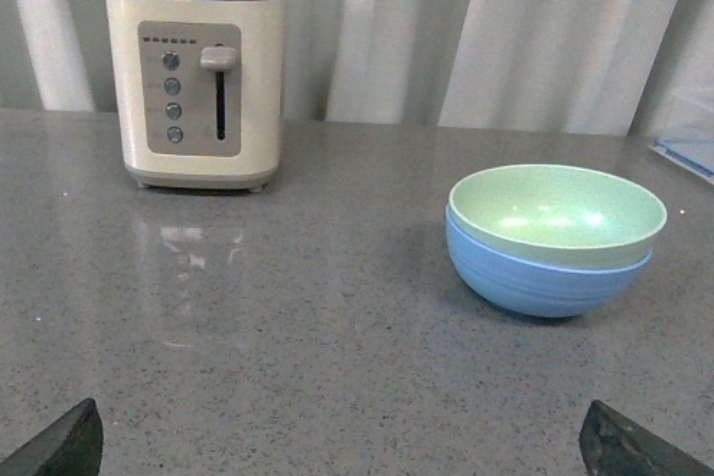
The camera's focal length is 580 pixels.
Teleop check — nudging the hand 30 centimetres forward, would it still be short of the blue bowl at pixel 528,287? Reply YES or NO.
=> NO
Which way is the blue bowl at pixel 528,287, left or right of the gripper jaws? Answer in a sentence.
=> Horizontally, the blue bowl at pixel 528,287 is offset from the gripper to the right.
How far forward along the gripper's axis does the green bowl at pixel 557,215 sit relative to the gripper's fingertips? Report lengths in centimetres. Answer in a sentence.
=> The remaining forward travel before the fingers are even with the green bowl at pixel 557,215 is 33.5 centimetres.
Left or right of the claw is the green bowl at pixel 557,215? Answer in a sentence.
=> Relative to the gripper, the green bowl at pixel 557,215 is on the right.
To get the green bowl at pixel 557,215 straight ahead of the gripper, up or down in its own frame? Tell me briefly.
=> The gripper should go down.
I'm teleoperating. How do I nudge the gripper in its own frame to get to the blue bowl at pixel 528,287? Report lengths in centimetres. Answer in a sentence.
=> The gripper should go 14.5 centimetres to the right, 10.3 centimetres down and 23.6 centimetres forward.
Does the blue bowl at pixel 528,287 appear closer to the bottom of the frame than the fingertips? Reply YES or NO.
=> NO.
